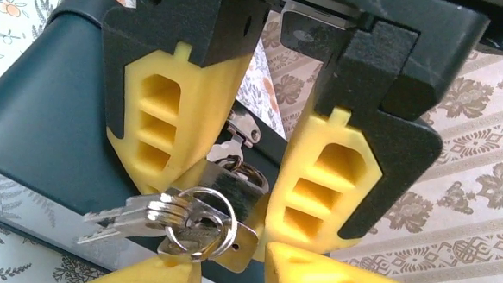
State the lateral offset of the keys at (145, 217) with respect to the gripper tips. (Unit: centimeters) Should be 2.2 centimeters left.
